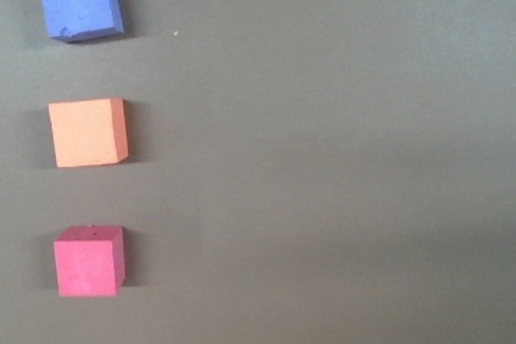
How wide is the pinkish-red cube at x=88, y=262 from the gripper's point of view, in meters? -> about 0.076 meters
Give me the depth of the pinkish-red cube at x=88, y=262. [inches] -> about 22.0 inches
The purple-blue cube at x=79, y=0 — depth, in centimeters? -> about 49.3 centimeters
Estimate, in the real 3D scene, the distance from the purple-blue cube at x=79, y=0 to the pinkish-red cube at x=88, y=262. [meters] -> about 0.243 meters
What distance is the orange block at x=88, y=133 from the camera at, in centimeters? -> about 51.9 centimeters
